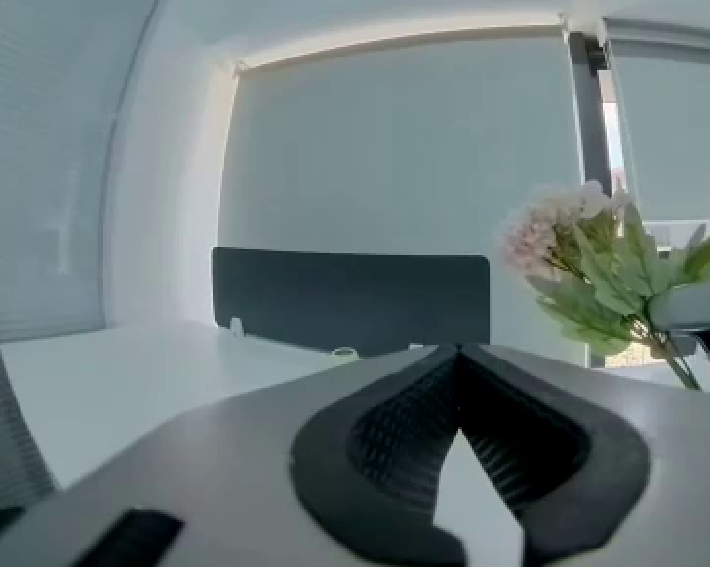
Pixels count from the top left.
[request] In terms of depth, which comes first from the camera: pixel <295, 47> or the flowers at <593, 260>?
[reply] the flowers at <593, 260>
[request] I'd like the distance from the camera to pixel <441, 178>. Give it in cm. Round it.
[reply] about 73 cm
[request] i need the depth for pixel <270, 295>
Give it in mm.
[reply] about 822 mm
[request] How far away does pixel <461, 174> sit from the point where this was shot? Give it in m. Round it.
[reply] about 0.71 m
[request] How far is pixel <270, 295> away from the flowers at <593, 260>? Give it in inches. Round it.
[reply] about 30 in
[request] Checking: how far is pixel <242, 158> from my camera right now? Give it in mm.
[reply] about 1050 mm
